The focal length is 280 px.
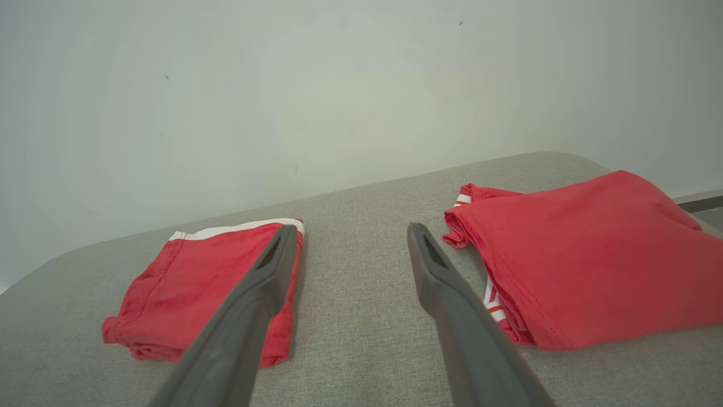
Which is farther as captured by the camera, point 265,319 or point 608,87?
point 608,87

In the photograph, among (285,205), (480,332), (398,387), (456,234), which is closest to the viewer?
(480,332)

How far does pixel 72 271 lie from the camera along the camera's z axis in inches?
16.90

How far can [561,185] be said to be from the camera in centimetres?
33.5

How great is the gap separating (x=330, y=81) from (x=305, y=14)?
0.379ft

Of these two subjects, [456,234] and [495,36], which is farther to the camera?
[495,36]

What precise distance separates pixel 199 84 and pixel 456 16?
19.81 inches

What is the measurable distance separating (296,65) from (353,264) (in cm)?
43.3

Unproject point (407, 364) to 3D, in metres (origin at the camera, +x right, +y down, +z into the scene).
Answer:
(0.033, 0.099, 0.193)

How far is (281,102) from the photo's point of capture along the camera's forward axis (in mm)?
554

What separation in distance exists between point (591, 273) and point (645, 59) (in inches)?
24.18

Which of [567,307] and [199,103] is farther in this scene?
[199,103]

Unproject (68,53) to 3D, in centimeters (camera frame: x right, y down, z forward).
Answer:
(-58.2, -33.8, 50.6)

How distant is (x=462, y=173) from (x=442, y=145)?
0.198m

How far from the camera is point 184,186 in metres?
0.654

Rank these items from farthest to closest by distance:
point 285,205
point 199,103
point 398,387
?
point 199,103
point 285,205
point 398,387

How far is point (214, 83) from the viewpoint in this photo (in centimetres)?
53.8

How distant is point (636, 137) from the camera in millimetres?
573

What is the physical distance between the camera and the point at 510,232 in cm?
22.8

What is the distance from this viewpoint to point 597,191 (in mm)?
254

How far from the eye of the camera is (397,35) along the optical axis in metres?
0.492

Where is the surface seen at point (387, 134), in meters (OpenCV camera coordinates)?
(0.055, -0.190, 0.585)

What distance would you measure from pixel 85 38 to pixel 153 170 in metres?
0.276
